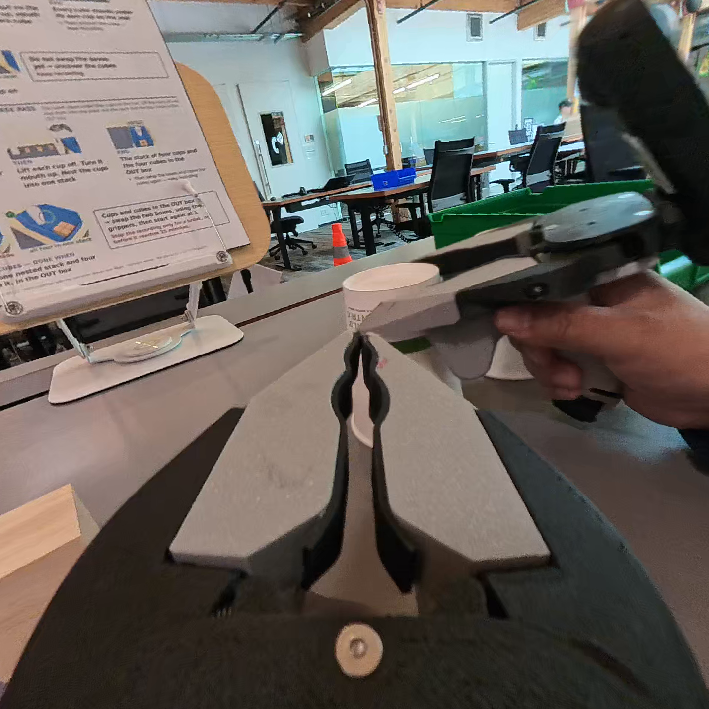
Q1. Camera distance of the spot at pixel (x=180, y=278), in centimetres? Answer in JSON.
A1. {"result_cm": 44.1}

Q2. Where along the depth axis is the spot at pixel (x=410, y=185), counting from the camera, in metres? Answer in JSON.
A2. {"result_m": 2.977}

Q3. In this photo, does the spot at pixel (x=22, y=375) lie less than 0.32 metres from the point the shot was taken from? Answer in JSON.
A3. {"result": false}

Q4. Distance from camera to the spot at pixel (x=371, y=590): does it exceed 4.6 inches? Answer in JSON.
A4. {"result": true}

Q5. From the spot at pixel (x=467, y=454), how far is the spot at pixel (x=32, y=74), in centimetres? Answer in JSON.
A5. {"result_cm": 54.0}

